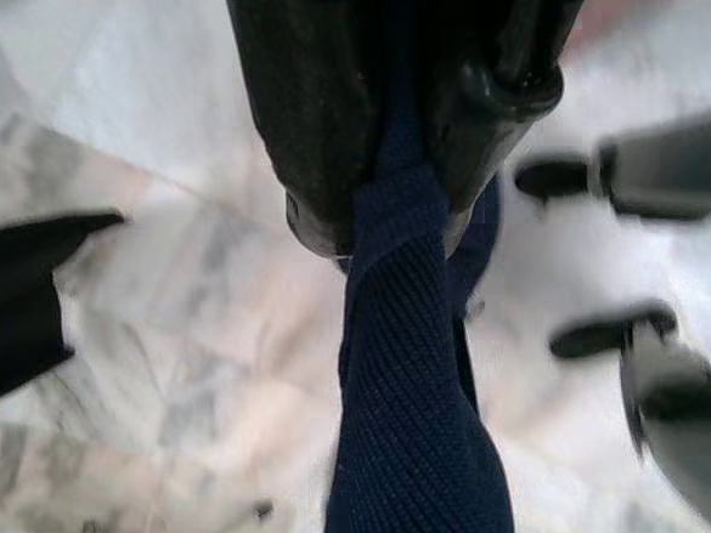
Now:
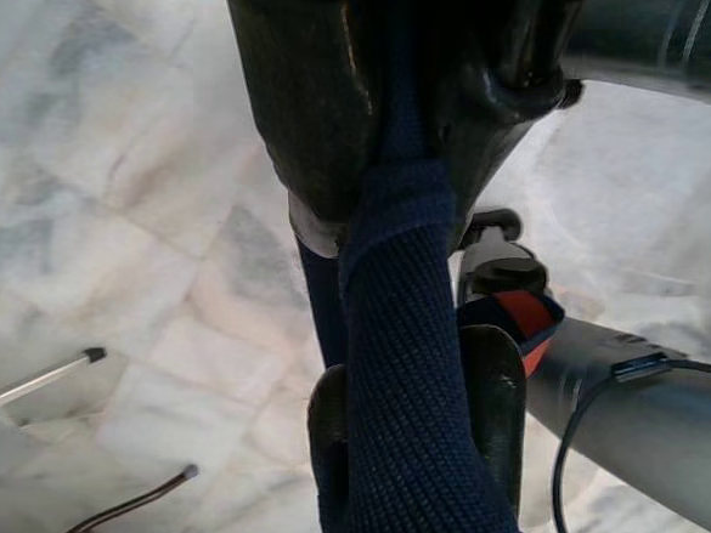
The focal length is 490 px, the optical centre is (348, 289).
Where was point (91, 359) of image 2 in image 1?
[260, 516]
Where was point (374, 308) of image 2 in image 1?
on the gripper
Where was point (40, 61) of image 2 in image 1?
[195, 263]
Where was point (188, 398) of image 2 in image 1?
out of view
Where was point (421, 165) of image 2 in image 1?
on the gripper
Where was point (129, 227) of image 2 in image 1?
[279, 386]
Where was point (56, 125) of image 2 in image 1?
[211, 310]
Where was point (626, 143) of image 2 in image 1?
out of view
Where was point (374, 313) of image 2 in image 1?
on the gripper
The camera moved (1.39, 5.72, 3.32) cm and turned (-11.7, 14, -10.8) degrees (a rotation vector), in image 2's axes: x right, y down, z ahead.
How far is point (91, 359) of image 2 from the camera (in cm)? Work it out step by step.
Match in image 1: (260, 516)
Lens distortion: small
Without the rotation = (260, 516) rotated by (11.7, -14, 10.8) degrees = (106, 386)
Shift in y = 386 - 359 = 27 px
Pixels from centre = 386 - 289 = 97 px
Depth = (focal length * move down - pixels from centre * move ahead) / shift = (490 * 5.72 - 97 * 3.32) / 27 = (2802.8 - 322.04) / 27 = 2480.76 / 27 = 91.9 cm
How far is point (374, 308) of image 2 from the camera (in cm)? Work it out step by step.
Match in image 1: it moves with the camera, so can't triangulate
Estimated depth ~ 6.1 cm
